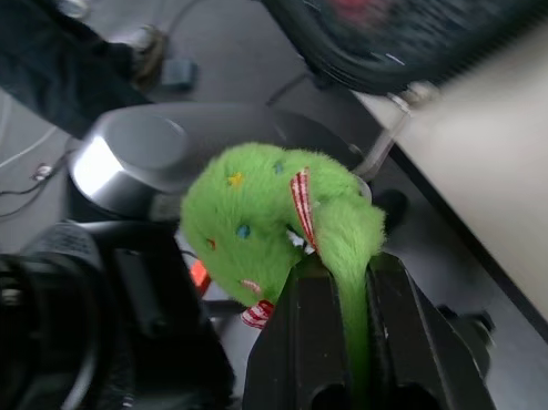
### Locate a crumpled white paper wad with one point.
No crumpled white paper wad in this image.

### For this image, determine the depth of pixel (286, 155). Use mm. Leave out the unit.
106

